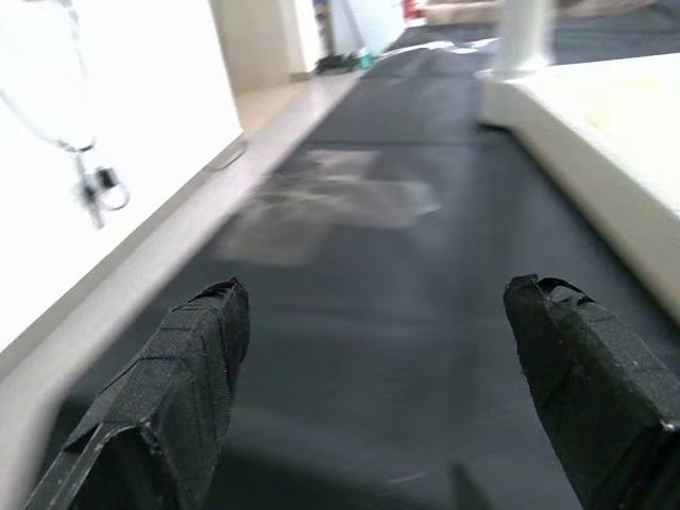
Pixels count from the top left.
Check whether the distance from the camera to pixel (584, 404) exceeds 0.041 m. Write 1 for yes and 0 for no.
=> 1
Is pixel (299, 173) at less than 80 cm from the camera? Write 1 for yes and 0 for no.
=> 1
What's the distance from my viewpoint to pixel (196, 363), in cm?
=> 7.3 cm.
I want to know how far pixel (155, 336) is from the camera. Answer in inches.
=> 2.9 in.
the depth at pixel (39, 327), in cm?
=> 115.5 cm.
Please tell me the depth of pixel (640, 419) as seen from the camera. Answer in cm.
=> 6.0 cm.
